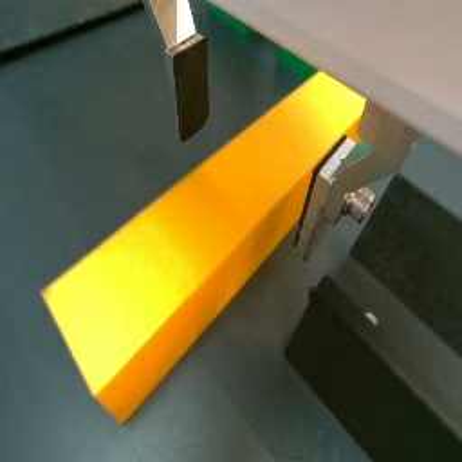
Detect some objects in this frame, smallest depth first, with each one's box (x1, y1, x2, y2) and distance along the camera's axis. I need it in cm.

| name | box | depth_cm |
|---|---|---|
| yellow rectangular block | [43, 74, 365, 422] | 9.9 |
| green block | [276, 47, 318, 79] | 24.8 |
| green block | [206, 2, 254, 36] | 28.0 |

